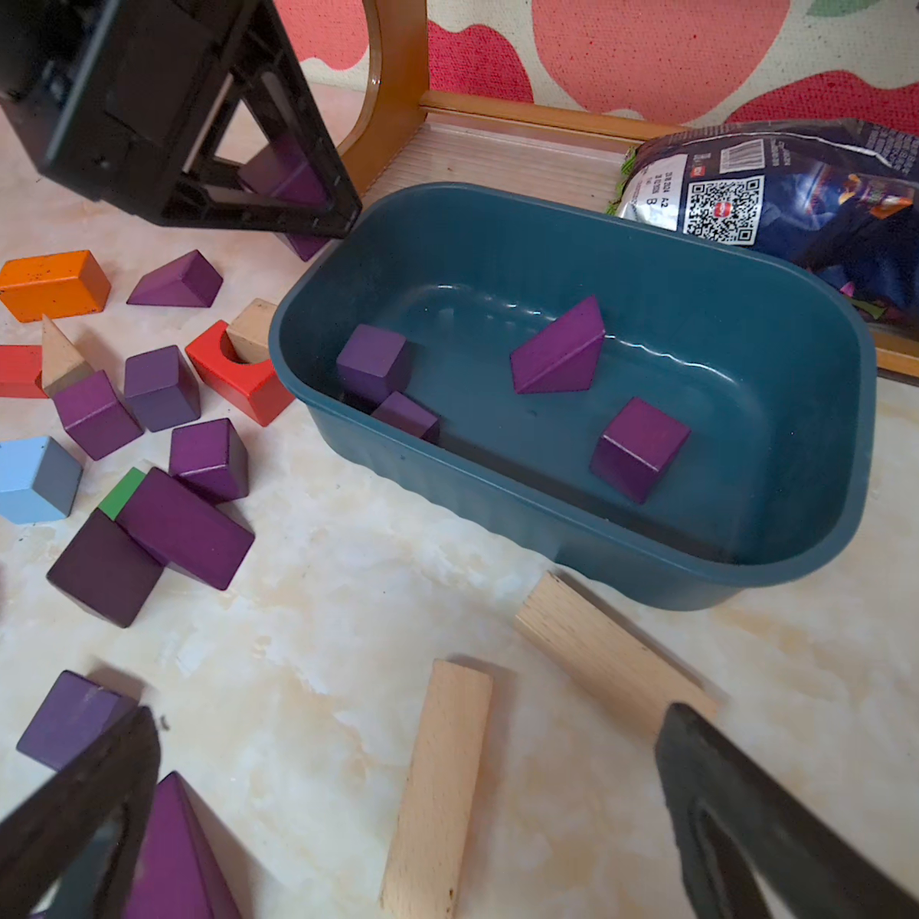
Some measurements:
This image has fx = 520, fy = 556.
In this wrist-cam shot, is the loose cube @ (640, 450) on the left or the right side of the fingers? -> Right!
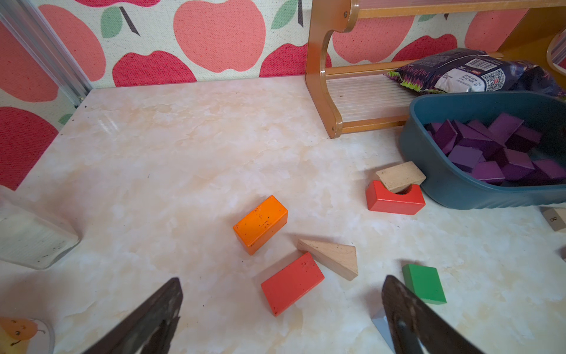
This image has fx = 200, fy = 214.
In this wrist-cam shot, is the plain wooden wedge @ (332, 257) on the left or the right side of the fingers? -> Right!
